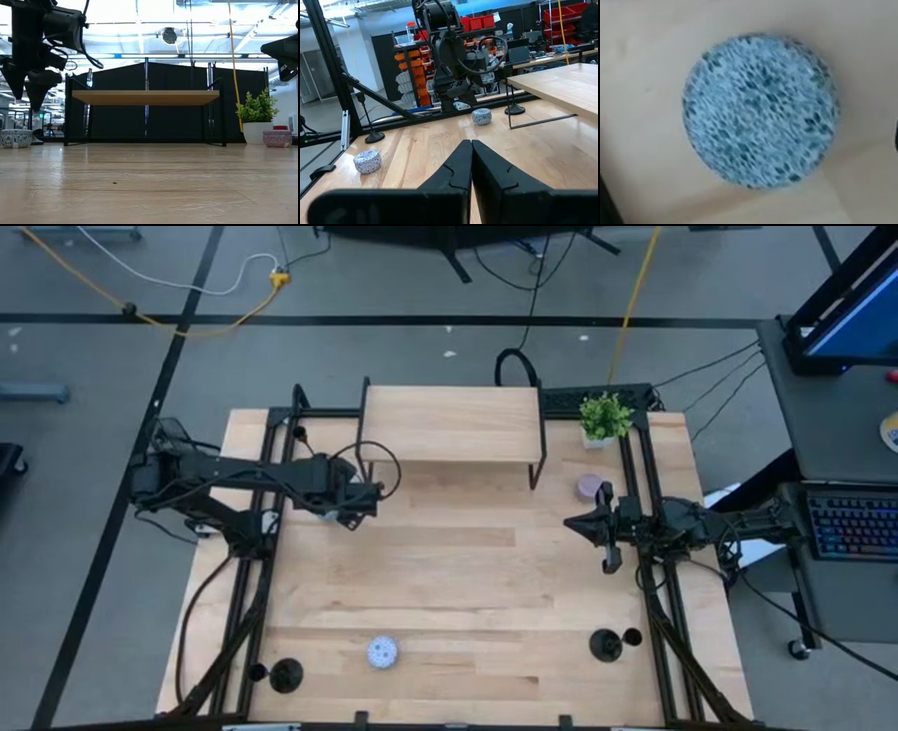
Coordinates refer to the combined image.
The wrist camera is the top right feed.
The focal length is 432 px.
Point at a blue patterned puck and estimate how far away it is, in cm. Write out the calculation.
Location: (760, 111)
Endpoints: (683, 111), (838, 111)
Size in the image = 838 − 683 = 155 px
Real size ≈ 6.7 cm
Distance from the camera = focal length × real size ÷ size in the image = 432 × 6.7 ÷ 155 = 18.7 cm
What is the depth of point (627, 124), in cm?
25.5
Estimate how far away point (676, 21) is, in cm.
23.4
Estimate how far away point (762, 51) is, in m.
0.179
